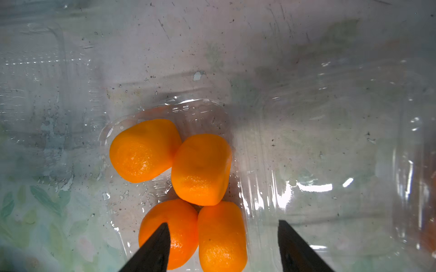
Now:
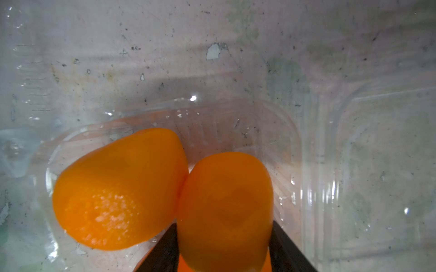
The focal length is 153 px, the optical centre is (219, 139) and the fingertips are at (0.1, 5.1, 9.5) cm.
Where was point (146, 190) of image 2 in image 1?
[154, 143]
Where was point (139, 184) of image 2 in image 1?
[150, 139]
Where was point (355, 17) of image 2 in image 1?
[283, 50]
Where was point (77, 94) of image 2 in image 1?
[119, 104]
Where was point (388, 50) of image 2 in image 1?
[307, 68]
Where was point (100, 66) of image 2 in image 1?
[133, 87]
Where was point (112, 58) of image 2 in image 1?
[139, 83]
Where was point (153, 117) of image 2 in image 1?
[160, 112]
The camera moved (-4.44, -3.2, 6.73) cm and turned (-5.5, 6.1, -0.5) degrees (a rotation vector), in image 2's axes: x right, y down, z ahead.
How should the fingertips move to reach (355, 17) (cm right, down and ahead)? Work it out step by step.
In image 1: (283, 50)
Lens distortion: small
Corrected for the turn = (283, 50) rotated by (5.5, -6.1, 0.5) degrees = (269, 34)
Shift in x = 269 - 355 = -86 px
Pixels from centre = 269 - 219 = 50 px
Depth = (focal length * move right - pixels from centre * move ahead) / shift = (153 * (-4.44) - 50 * 6.73) / (-86) = (-679.32 - 336.5) / (-86) = -1015.82 / (-86) = 11.8 cm
Right of the camera: about 10.5 cm
Down from the camera: about -8.8 cm
From the fingertips = (right, down, depth) - fingertips = (10.5, -8.8, 11.8) - (0.1, 5.1, 9.5) = (10.4, -13.9, 2.3) cm
Would the fingertips close on that exact spot? no
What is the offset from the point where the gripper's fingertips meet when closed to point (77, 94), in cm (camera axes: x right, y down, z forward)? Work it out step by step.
In image 1: (119, 104)
Lens distortion: small
Corrected for the turn = (119, 104) rotated by (5.5, -6.1, 0.5) degrees = (91, 83)
Shift in x = 91 - 77 = 14 px
Pixels from centre = 91 - 219 = -128 px
Depth = (focal length * move right - pixels from centre * move ahead) / shift = (153 * (-4.44) - (-128) * 6.73) / 14 = (-679.32 - (-861.44)) / 14 = 182.12 / 14 = 13.0 cm
Right of the camera: about -12.1 cm
Down from the camera: about -3.6 cm
From the fingertips = (right, down, depth) - fingertips = (-12.1, -3.6, 13.0) - (0.1, 5.1, 9.5) = (-12.2, -8.7, 3.5) cm
Would the fingertips close on that exact spot? no
